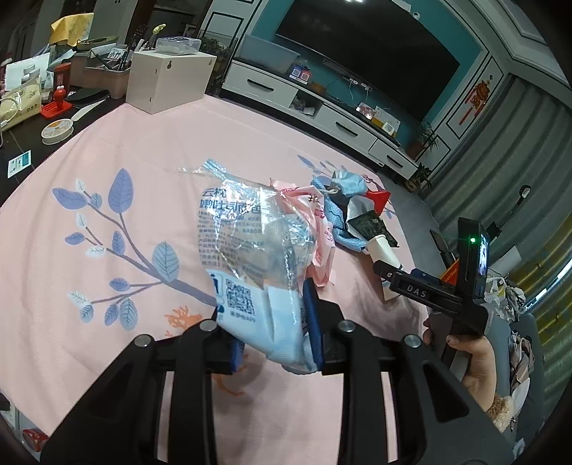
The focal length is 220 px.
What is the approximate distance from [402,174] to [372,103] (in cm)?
78.8

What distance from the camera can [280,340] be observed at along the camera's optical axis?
0.08 m

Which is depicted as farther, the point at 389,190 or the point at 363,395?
the point at 389,190

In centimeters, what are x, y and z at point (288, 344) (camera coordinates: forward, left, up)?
(8.1, -0.4, -4.6)

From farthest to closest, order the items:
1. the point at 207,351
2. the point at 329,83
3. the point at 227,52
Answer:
1. the point at 329,83
2. the point at 227,52
3. the point at 207,351

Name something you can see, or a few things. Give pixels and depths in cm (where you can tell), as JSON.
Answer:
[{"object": "pink cloth", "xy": [107, 268], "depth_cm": 15.0}, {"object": "clear plastic bag", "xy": [250, 243]}]

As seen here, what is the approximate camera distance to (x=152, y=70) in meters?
0.27

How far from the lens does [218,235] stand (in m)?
0.10

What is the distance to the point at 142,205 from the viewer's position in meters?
0.21

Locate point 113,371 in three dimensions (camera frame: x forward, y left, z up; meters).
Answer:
(0.046, 0.055, -0.047)

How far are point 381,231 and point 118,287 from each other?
335mm

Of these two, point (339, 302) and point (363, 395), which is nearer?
point (363, 395)

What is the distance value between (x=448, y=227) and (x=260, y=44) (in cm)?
259.7

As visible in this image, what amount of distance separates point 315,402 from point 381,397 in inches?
6.28

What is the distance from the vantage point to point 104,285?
141 millimetres

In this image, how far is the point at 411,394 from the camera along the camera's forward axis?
0.04m

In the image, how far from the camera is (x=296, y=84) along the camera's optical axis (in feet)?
4.86

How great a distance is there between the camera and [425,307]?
1.045 ft
